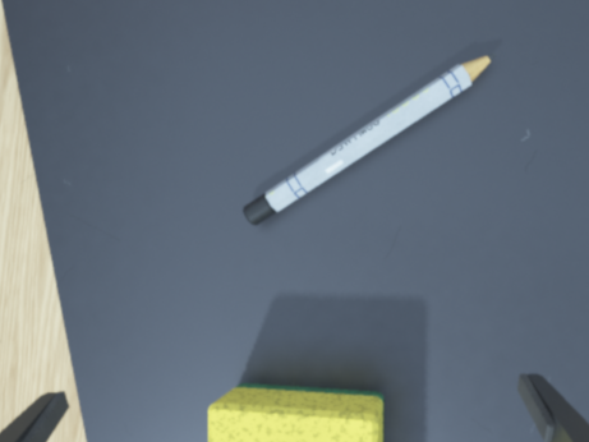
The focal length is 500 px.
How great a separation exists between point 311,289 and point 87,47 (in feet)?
0.534

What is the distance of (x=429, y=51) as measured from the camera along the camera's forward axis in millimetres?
212

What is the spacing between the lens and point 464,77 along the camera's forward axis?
0.199 m

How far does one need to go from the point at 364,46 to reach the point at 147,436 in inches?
8.08

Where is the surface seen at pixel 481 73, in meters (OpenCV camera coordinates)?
(0.079, -0.062, 0.206)

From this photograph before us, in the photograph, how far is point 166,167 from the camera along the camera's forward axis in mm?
241

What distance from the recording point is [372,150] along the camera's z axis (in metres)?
0.216

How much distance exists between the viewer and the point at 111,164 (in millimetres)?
249

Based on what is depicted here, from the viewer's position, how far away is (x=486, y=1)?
207mm

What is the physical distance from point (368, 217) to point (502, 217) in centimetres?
5.6

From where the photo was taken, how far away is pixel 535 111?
200 mm

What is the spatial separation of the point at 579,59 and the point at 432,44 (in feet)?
0.196

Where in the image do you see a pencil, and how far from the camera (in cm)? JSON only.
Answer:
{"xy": [366, 139], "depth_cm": 20.8}

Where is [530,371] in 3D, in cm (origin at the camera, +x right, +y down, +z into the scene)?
(9.7, 6.1, 19.4)

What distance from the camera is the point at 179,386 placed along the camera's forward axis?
23.3 centimetres
